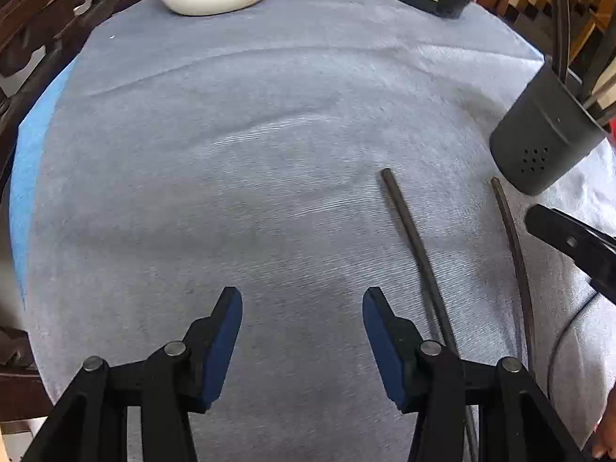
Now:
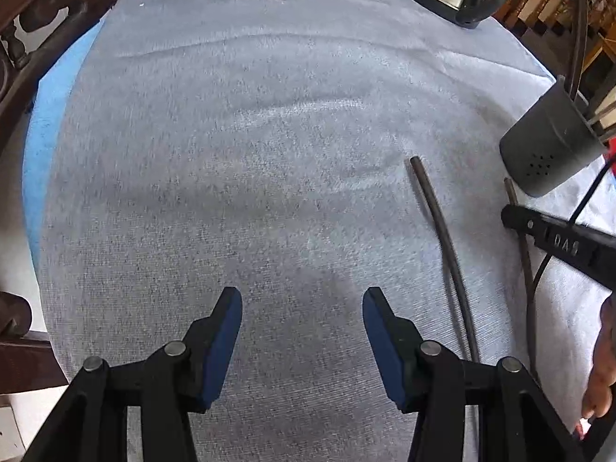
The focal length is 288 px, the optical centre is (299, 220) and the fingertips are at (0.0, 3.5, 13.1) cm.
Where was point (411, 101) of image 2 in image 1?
[384, 106]
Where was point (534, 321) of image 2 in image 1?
[533, 334]
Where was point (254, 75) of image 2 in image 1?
[216, 100]
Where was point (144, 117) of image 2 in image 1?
[112, 155]
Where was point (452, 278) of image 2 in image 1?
[432, 302]
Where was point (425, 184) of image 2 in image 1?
[398, 199]
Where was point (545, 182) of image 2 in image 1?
[542, 177]
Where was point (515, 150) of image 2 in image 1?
[507, 145]
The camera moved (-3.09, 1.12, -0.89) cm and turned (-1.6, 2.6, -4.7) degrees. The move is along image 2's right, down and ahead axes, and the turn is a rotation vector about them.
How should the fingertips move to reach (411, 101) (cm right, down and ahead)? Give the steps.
Same point in image 1: (384, 106)
Lens distortion: too large to triangulate
Depth by eye ≈ 22.6 cm
Right of the camera ≈ 9.9 cm
Down from the camera ≈ -10.6 cm
From the fingertips = (right, down, depth) − fingertips = (9.9, -10.6, 22.6) − (0.0, 3.5, 13.1) = (9.9, -14.1, 9.5) cm
Between the fingers? no
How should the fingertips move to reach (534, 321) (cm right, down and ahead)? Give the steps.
Same point in image 1: (533, 334)
Lens distortion: too large to triangulate
Depth by eye ≈ 16.0 cm
Right of the camera ≈ 18.5 cm
Down from the camera ≈ 7.9 cm
From the fingertips = (right, down, depth) − fingertips = (18.5, 7.9, 16.0) − (0.0, 3.5, 13.1) = (18.5, 4.4, 2.9) cm
Between the fingers? no
